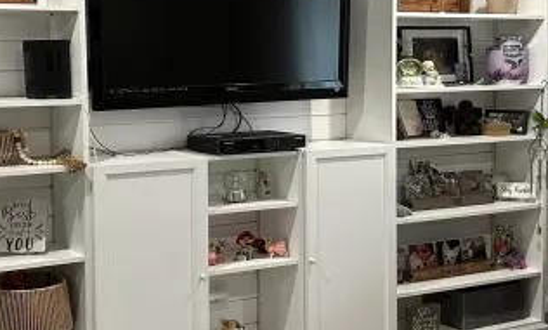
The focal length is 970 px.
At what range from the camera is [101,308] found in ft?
11.3

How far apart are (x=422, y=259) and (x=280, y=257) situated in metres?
0.85

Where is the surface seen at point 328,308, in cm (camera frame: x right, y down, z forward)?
(22, 58, 400)

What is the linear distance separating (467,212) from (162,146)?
4.74 feet

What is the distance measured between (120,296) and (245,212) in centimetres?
73

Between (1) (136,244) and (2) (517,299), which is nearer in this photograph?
(1) (136,244)

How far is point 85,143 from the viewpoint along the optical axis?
3.36 meters

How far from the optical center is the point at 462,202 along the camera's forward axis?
14.7 feet

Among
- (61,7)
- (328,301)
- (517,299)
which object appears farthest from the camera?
(517,299)

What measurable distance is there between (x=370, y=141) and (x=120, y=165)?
121cm

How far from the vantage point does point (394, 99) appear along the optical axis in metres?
4.07

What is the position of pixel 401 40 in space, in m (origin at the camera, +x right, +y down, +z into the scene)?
(0.57, -0.56, 4.39)

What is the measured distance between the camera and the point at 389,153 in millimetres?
4078

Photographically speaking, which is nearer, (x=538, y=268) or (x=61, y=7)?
(x=61, y=7)

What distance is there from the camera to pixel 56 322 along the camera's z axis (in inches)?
134

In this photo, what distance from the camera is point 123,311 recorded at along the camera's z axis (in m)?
3.51

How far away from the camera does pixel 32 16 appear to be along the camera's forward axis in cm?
349

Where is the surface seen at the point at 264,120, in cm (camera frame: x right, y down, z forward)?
(-4, -19, 410)

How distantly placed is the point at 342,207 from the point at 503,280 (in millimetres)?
1071

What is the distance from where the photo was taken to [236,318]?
4.16m

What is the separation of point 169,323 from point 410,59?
161 centimetres

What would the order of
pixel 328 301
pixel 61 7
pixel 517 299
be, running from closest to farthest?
pixel 61 7 → pixel 328 301 → pixel 517 299

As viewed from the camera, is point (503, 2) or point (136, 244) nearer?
point (136, 244)
